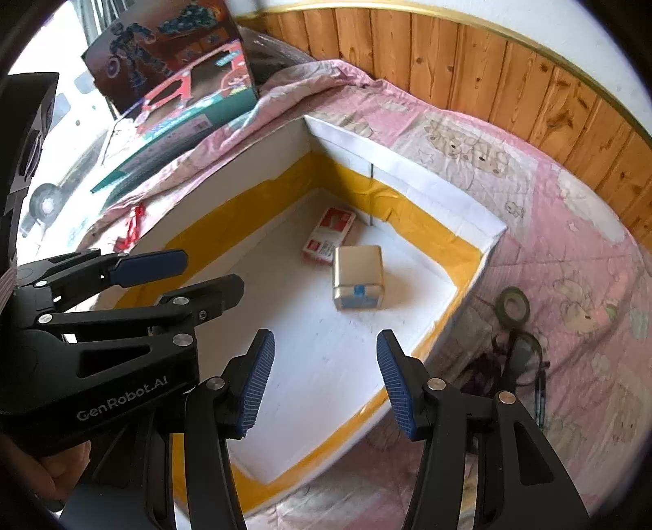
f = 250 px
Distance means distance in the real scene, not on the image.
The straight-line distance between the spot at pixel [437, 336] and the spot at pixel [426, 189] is one hundred twenty millimetres.
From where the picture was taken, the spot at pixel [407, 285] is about two hundred sixty-two millimetres away.
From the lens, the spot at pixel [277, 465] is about one hundred ninety-six millimetres away.
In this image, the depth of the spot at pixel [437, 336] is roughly one hundred twenty-five millimetres.
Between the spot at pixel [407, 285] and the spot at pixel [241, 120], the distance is four hundred fourteen millimetres.
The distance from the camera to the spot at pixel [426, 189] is one hundred eighty-five millimetres.
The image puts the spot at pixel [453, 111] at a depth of three hundred ninety-five millimetres.
